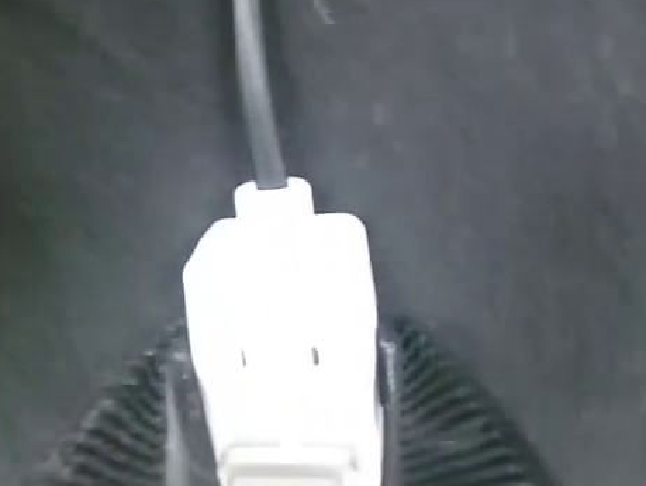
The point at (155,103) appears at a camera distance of 0.106 m.
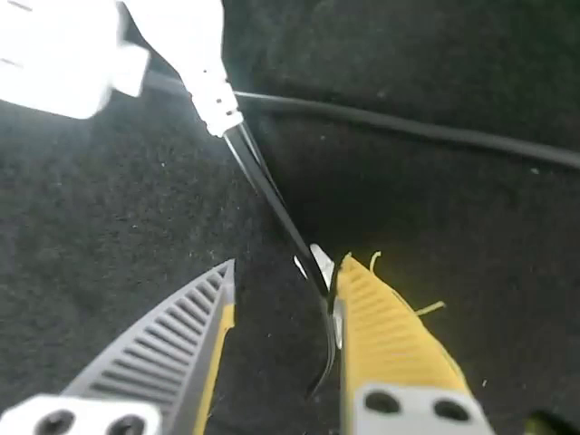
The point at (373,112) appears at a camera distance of 0.116 m.
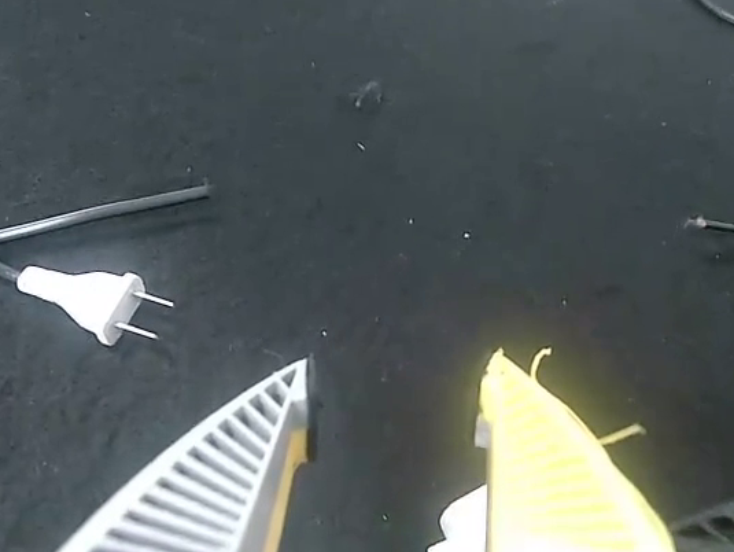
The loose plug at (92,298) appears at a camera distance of 0.233 m.
